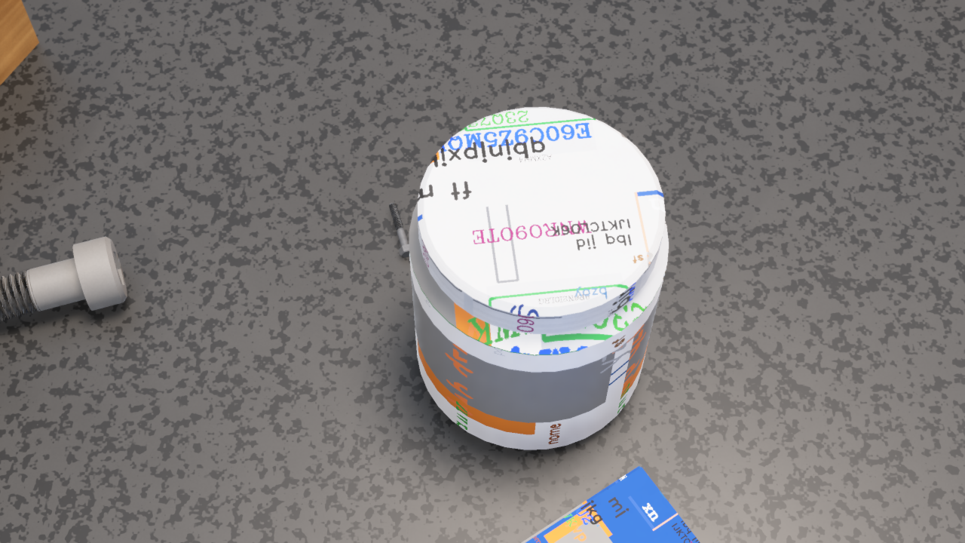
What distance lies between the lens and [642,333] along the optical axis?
1.449 ft

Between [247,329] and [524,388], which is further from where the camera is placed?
[247,329]

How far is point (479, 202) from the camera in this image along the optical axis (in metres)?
0.418

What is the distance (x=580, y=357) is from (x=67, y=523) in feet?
0.612

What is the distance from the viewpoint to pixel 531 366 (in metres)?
0.423

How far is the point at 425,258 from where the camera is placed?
420 millimetres

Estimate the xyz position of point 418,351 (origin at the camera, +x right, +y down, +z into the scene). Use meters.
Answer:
(-0.022, 0.028, 0.481)

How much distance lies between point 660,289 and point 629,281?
2.8 centimetres

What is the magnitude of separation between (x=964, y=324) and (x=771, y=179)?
3.56 inches

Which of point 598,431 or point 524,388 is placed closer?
point 524,388

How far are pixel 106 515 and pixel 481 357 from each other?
0.480 feet

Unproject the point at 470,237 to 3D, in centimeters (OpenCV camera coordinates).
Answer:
(-0.4, -1.0, 41.2)

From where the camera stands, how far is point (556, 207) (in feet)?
1.370

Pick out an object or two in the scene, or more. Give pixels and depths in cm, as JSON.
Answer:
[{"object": "jar", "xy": [536, 275], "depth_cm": 40.6}]

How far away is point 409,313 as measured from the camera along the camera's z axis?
0.512 meters

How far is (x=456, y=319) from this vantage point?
419 millimetres

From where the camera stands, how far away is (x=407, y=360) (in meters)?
0.502

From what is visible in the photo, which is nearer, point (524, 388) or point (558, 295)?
point (558, 295)
